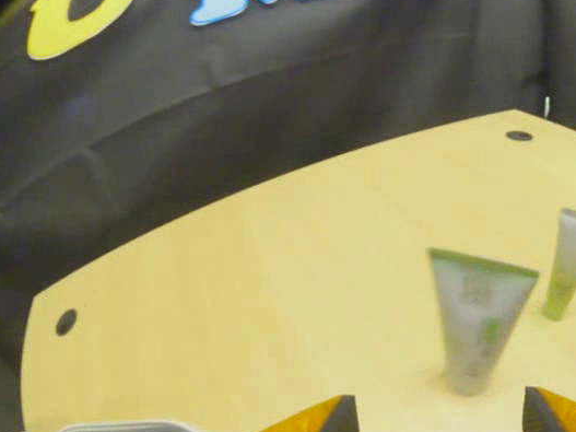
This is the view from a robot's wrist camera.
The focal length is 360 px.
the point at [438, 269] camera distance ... 18.3 centimeters
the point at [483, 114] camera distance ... 87.5 centimeters
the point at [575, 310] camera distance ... 24.5 centimeters
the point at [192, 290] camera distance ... 47.3 centimeters
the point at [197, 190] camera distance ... 84.3 centimeters
